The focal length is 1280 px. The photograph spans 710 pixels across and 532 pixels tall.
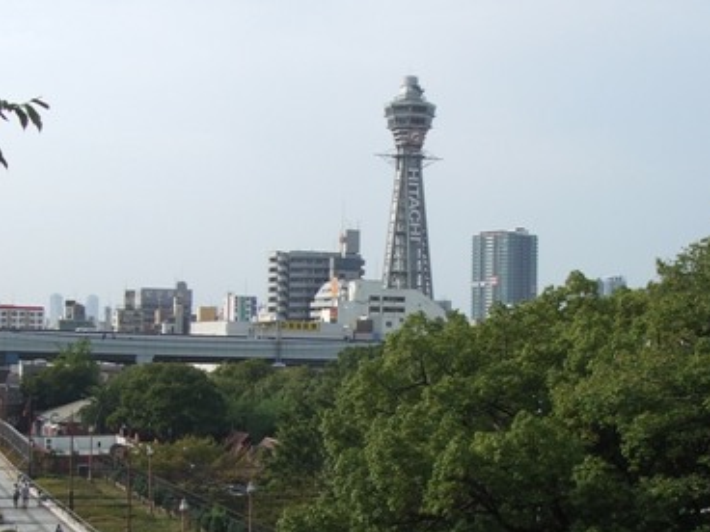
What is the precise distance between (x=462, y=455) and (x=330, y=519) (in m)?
2.72

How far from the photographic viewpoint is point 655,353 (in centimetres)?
2009

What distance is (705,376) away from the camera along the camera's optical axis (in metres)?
19.4

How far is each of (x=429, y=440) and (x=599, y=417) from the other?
2642 mm

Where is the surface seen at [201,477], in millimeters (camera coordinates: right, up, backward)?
(-6279, -8653, -51899)

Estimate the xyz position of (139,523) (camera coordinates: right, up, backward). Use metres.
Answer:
(-7.46, -8.93, -43.80)

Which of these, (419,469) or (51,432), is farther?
(51,432)

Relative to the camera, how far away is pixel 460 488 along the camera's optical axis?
1897 centimetres

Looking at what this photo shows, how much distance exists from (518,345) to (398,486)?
4.80 meters

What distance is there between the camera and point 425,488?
64.9 ft

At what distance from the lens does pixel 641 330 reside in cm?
2170

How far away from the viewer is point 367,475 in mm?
20624

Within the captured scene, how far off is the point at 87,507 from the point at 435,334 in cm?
2797

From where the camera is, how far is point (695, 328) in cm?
2193

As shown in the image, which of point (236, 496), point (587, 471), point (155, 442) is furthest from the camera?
point (155, 442)

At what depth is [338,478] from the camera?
2167 centimetres

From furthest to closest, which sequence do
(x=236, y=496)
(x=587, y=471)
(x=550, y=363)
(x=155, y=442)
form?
(x=155, y=442), (x=236, y=496), (x=550, y=363), (x=587, y=471)

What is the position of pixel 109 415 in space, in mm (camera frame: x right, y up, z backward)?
(-14720, -8947, -75796)

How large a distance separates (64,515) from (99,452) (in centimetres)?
1435

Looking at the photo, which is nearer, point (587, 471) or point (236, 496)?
point (587, 471)

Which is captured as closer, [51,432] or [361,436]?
[361,436]

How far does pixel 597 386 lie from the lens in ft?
64.8

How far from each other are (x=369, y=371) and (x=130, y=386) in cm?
5247
